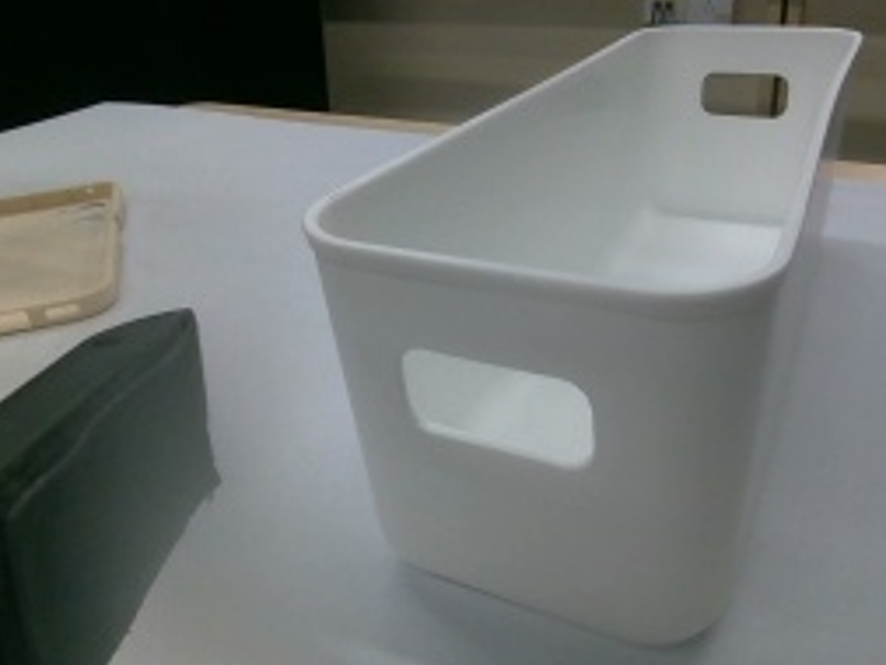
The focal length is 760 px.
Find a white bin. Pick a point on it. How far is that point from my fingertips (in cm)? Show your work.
Where the fingertips would meet: at (559, 329), depth ≈ 11.2 cm
White bin: at (611, 197), depth ≈ 34.4 cm
Ahead = object depth - fingertip depth = 34.4 - 11.2 = 23.2 cm
Right of the fingertips ≈ 4.2 cm
Down from the fingertips ≈ -4.6 cm
Total distance = sqrt(ahead^2 + right^2 + down^2) = sqrt(23.2^2 + 4.2^2 + (-4.6)^2) = 24.0 cm
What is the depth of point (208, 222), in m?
0.43
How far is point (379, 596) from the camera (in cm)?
19.1
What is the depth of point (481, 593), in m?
0.19
